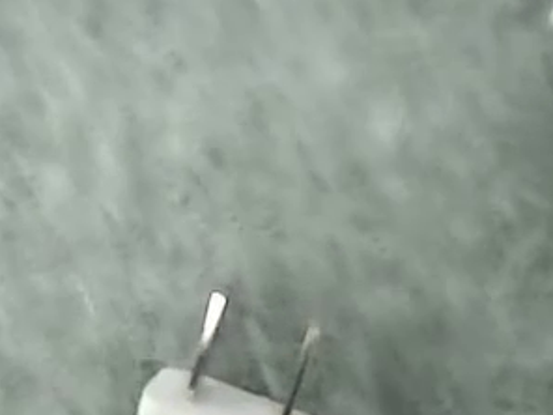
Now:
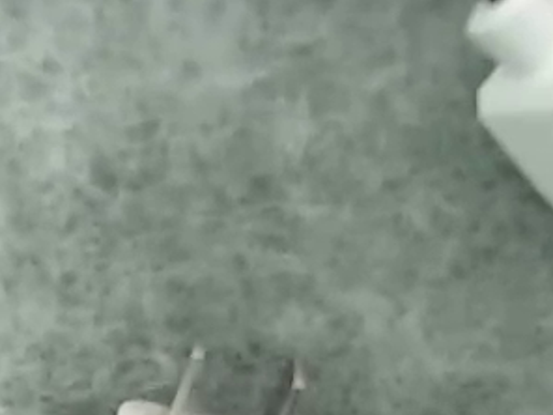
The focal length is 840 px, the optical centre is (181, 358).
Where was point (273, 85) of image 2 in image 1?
[374, 81]
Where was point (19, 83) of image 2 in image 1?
[151, 76]
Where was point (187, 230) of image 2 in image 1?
[287, 211]
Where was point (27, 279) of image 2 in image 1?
[141, 250]
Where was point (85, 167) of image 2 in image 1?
[199, 148]
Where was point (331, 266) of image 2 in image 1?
[420, 251]
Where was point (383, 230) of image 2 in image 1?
[472, 219]
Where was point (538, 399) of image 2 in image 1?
out of view
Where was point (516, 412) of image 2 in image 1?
out of view
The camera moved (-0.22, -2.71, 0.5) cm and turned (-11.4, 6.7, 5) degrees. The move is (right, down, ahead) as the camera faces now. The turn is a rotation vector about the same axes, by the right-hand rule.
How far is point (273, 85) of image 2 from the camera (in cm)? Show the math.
Same point in image 1: (374, 81)
Lens distortion: small
With the camera's turn undone = (374, 81) rotated by (11.4, -6.7, -5) degrees = (252, -126)
Disparity in y = -126 - 85 = -211 px
Pixels from centre = -126 - 358 = -484 px
Depth = (focal length * move down - pixels from centre * move ahead) / disparity = (840 * (-2.71) - (-484) * 0.5) / (-211) = (-2276.4 - (-242)) / (-211) = -2034.4 / (-211) = 9.6 cm
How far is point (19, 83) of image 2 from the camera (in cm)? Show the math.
Same point in image 1: (151, 76)
Lens distortion: small
With the camera's turn undone = (151, 76) rotated by (11.4, -6.7, -5) degrees = (9, -123)
Disparity in y = -123 - 83 = -206 px
Pixels from centre = -123 - 358 = -481 px
Depth = (focal length * move down - pixels from centre * move ahead) / disparity = (840 * (-2.71) - (-481) * 0.5) / (-206) = (-2276.4 - (-240.5)) / (-206) = -2035.9 / (-206) = 9.9 cm
